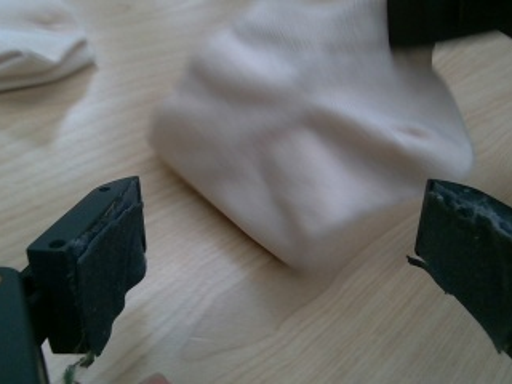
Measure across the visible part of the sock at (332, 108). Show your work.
Physical size ~ 8.8 cm
Edges: (207, 199), (405, 57)
Size in the image = sqrt((405 - 207)**2 + (199 - 57)**2) = 244 px
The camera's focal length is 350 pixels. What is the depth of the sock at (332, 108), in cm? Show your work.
Distance = focal length * physical size / size in the image = 350 * 8.8 / 244 = 12.6 cm
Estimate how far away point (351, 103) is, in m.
0.115
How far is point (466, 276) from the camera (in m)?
0.079
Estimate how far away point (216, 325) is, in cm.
12.2
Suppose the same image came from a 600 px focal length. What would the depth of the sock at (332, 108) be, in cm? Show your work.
Distance = focal length * physical size / size in the image = 600 * 8.8 / 244 = 21.6 cm
